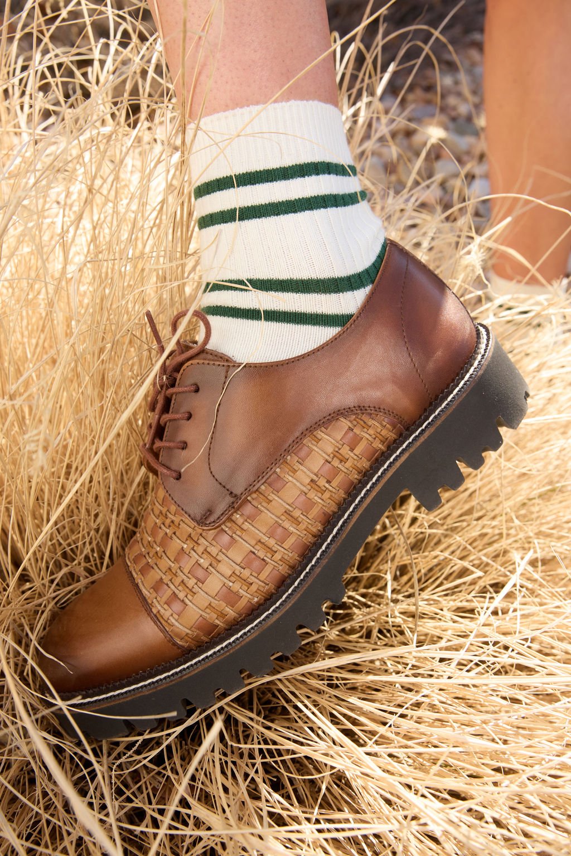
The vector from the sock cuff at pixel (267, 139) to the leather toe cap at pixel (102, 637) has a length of 247 mm.
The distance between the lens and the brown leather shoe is 418 mm.
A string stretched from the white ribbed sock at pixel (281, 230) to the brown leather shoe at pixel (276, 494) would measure 124 mm.
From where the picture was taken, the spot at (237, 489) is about 415 mm away.
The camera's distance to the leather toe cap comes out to 429 mm.
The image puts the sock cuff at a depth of 403 mm.
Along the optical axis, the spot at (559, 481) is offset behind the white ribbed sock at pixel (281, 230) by 156 mm.
